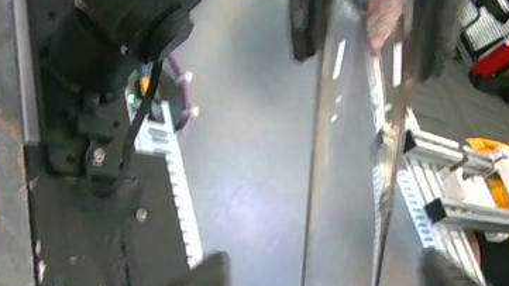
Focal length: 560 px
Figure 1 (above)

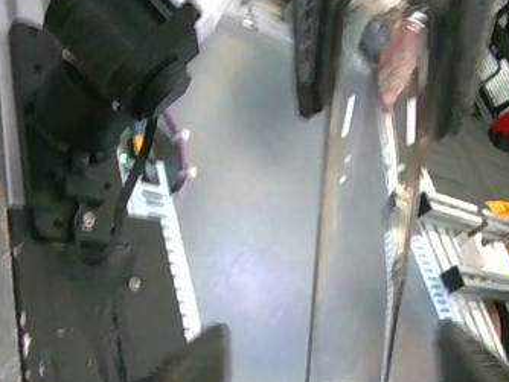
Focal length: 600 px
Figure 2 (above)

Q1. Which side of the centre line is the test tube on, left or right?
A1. right

